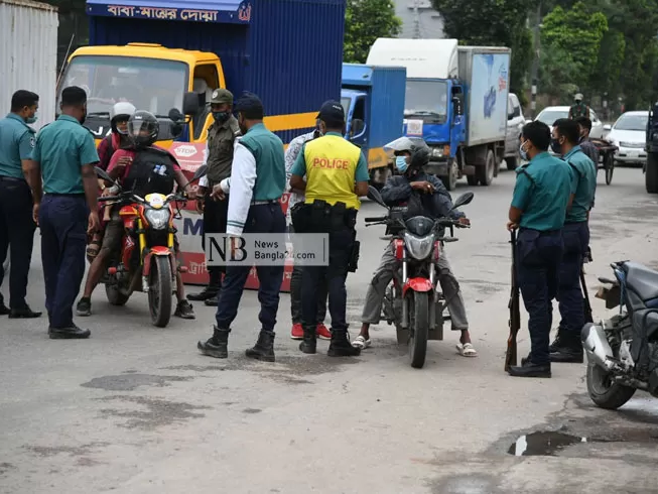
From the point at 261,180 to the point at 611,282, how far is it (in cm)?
255

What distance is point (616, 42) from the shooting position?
226 ft

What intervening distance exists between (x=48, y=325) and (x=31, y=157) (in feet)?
4.51

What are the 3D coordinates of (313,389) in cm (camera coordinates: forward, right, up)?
(877, -10, -95)

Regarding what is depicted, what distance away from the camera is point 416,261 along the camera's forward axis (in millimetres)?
9744

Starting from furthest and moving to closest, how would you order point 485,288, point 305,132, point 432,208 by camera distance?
point 305,132, point 485,288, point 432,208

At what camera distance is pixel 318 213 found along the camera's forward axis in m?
9.71

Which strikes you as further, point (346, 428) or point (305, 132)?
point (305, 132)

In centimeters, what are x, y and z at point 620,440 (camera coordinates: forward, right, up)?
(770, 170, -112)

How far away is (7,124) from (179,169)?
149 centimetres

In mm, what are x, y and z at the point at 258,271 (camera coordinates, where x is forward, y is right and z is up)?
(9499, -507, -177)

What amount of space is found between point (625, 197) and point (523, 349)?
17.0 metres

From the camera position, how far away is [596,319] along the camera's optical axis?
1248 centimetres

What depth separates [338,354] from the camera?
32.9ft

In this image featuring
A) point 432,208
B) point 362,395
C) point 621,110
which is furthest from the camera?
point 621,110

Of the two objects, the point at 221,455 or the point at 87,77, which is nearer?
the point at 221,455

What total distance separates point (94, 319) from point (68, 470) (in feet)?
15.7

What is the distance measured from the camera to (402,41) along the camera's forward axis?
27.2 metres

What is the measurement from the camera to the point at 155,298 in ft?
35.9

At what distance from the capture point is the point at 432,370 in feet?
31.7

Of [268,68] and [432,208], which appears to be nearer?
[432,208]

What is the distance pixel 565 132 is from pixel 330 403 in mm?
3087

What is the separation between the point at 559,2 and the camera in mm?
72091
